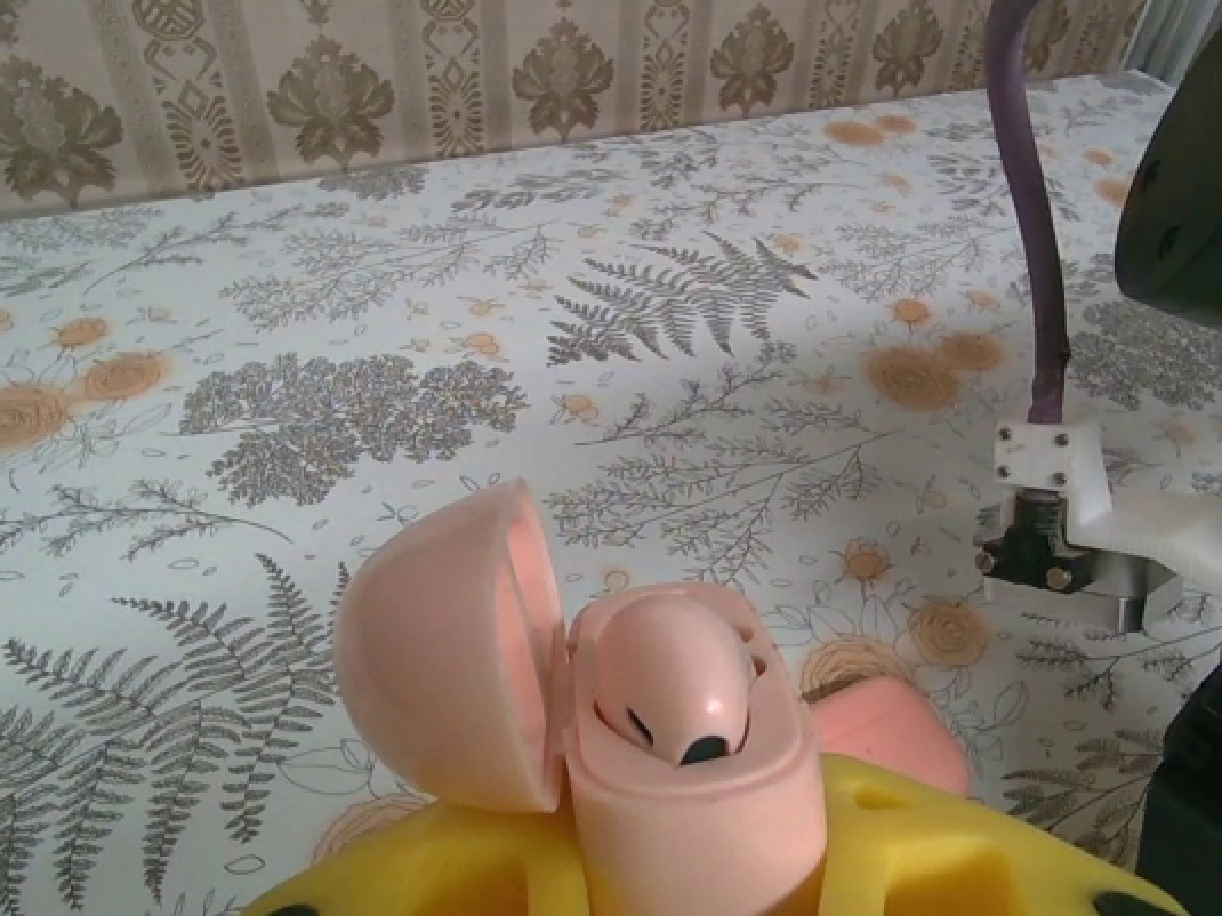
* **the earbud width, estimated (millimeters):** 13
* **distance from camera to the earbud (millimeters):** 69
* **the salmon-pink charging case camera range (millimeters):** 67
